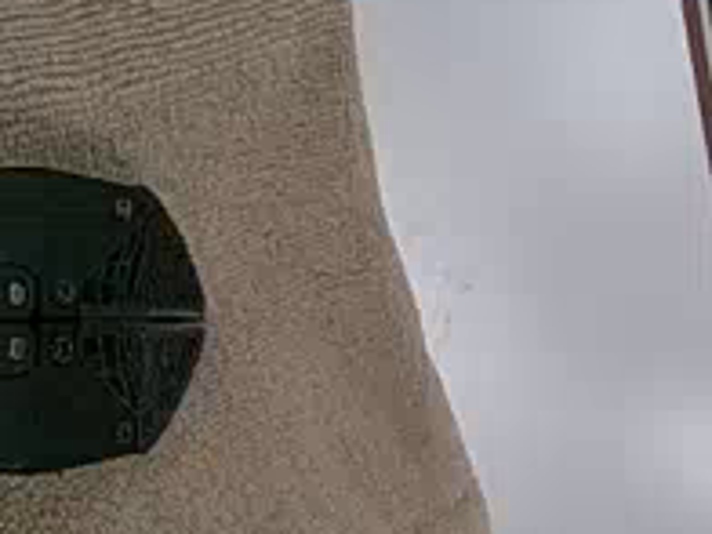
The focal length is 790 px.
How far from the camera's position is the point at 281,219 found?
217mm

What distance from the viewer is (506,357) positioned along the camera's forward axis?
333 millimetres

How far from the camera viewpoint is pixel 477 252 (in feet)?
1.043

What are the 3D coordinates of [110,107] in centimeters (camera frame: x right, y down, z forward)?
(-5.2, -3.5, 18.3)

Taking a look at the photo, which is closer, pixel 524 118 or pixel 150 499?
pixel 150 499

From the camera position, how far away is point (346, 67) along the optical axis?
0.750 feet

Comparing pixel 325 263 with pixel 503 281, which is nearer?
pixel 325 263

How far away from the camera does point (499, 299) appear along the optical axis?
33.0 centimetres

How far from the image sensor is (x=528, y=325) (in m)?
0.347

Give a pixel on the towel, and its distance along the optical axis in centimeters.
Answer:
(296, 252), 22.1 centimeters

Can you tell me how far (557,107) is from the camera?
1.204 feet

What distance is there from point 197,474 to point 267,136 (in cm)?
8.8

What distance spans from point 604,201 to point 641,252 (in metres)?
0.054

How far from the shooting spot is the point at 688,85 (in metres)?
0.492

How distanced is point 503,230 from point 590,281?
0.285ft

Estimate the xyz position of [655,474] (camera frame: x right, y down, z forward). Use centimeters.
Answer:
(18.3, 12.6, 45.4)

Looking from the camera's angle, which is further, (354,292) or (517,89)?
(517,89)

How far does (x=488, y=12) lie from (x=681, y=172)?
221 mm
